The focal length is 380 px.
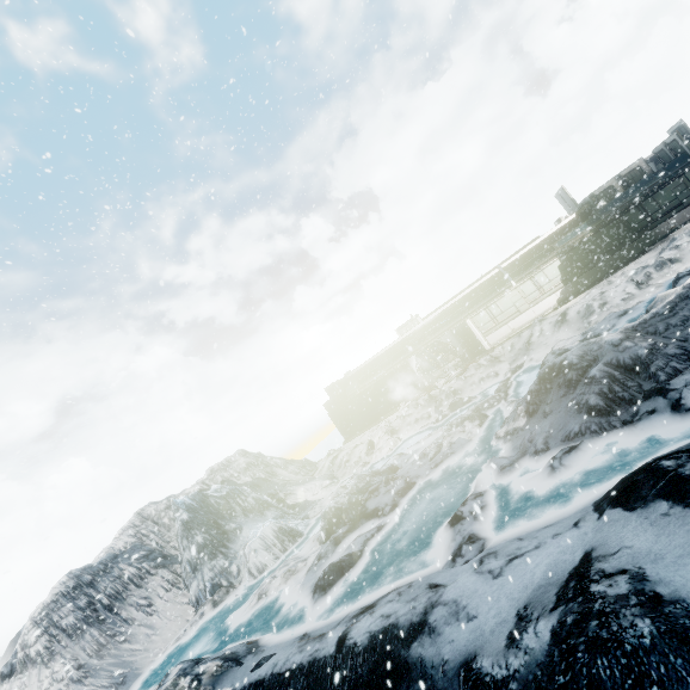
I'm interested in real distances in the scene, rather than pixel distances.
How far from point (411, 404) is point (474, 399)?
5531mm

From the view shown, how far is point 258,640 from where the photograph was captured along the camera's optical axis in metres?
11.9

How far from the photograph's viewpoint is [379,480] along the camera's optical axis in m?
17.7

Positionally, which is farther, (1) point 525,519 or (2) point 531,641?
(1) point 525,519

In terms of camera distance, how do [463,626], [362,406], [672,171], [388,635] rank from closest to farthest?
1. [463,626]
2. [388,635]
3. [672,171]
4. [362,406]

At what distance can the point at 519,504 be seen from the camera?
9922 mm

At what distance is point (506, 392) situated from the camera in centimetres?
1902

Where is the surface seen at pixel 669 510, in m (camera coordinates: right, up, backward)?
(4.97, -2.54, -5.78)

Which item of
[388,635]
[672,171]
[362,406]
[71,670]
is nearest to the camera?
[388,635]

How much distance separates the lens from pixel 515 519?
9459 mm

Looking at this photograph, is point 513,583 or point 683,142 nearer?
point 513,583

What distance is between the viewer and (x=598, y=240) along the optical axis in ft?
79.6

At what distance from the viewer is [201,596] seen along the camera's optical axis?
62.7 ft

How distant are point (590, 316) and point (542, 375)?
973 centimetres

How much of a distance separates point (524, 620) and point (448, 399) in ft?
62.3

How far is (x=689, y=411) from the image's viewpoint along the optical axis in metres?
8.46

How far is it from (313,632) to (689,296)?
46.5 feet

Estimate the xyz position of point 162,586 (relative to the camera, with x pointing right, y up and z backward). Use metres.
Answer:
(-9.63, -12.84, -20.47)

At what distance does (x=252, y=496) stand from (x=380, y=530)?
1354cm

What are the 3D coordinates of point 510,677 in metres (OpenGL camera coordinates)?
(2.26, -4.54, -5.19)

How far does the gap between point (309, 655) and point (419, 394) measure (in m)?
21.6

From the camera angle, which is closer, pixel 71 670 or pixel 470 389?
pixel 71 670

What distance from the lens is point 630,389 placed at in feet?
32.8
